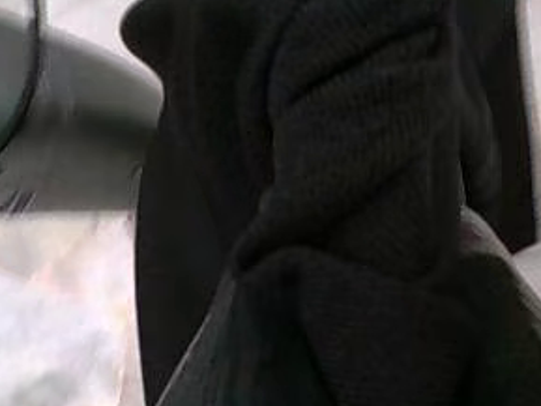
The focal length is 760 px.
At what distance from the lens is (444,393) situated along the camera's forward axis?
5.8cm

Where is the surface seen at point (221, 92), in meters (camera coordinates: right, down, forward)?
(-0.005, -0.013, 0.090)

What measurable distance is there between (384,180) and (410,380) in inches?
0.77

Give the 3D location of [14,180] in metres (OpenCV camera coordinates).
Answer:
(-0.117, -0.010, 0.355)

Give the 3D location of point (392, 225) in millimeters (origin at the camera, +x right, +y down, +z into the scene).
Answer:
(11, 2, 67)

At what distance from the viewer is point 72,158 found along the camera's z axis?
367 mm

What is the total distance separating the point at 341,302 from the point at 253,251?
1.2cm

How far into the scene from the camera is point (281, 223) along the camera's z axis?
69 millimetres

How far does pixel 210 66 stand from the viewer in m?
0.089

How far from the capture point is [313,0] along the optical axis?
0.075 metres

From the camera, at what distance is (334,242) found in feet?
0.221

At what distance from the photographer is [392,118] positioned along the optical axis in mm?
71

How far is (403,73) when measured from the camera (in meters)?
0.072

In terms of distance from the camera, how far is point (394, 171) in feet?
0.227
